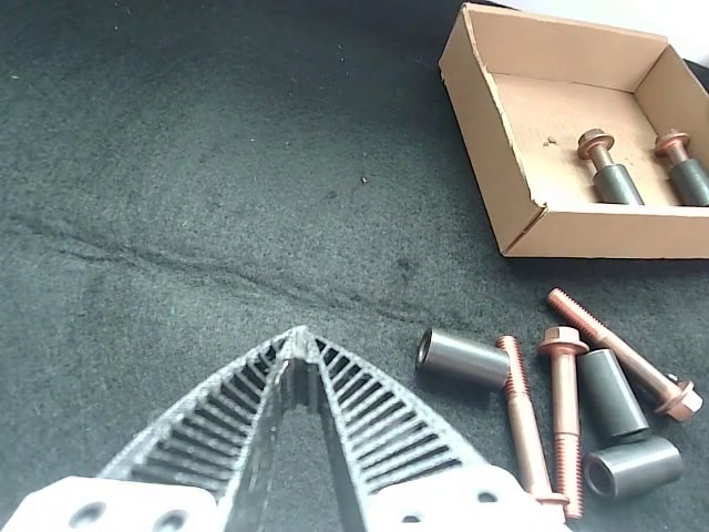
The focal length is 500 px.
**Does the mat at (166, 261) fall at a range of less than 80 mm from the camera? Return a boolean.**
False

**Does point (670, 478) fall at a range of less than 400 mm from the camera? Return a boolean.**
True

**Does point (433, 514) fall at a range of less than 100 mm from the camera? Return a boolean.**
True

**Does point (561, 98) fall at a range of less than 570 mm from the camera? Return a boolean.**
True

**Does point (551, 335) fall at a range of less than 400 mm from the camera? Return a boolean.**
True

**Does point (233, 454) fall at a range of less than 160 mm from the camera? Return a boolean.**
True

